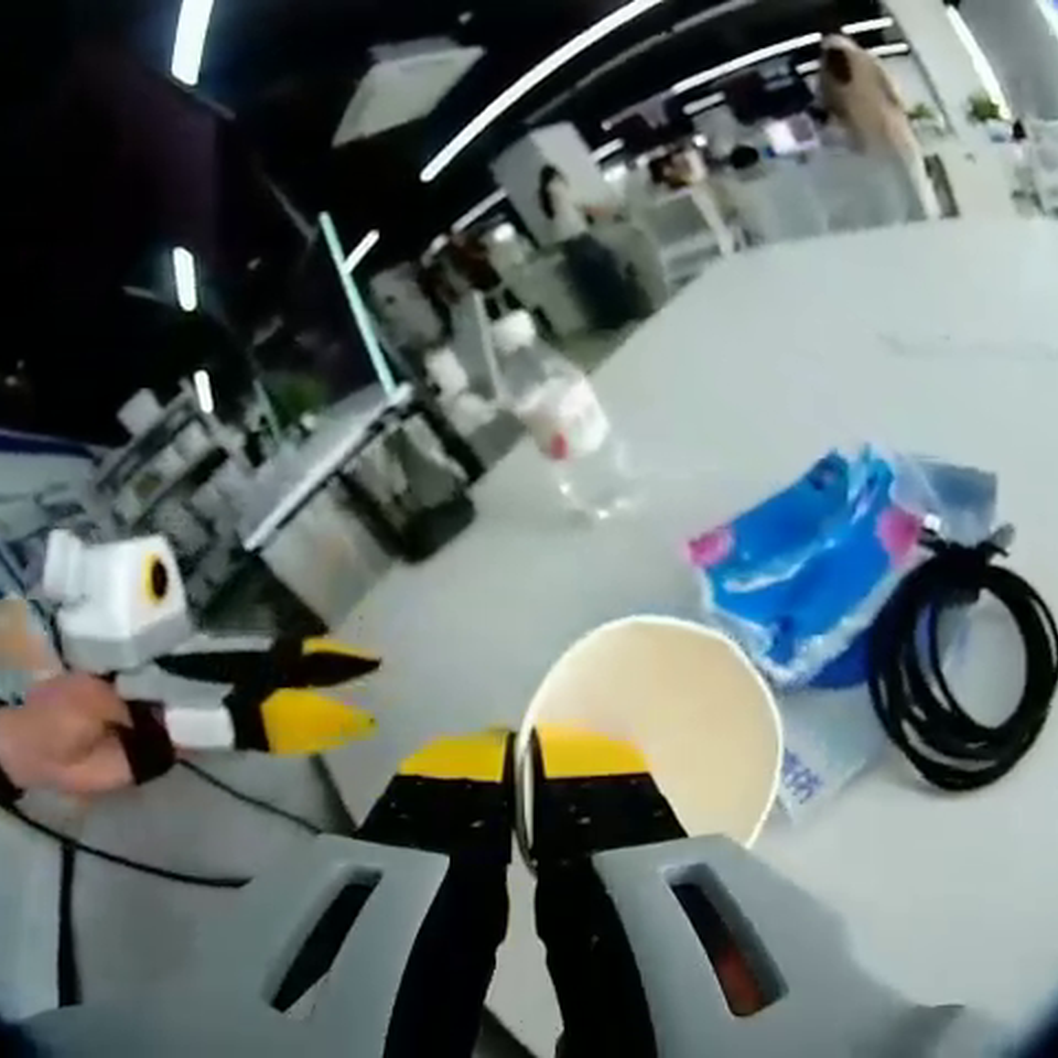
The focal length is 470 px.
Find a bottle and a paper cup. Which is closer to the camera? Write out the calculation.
Bottle: at (545, 391), depth: about 32.1 cm
Paper cup: at (664, 684), depth: about 11.7 cm
Compare the depths: 11.7 < 32.1
Answer: paper cup
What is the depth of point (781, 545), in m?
0.204
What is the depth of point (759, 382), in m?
0.398
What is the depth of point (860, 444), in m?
0.262
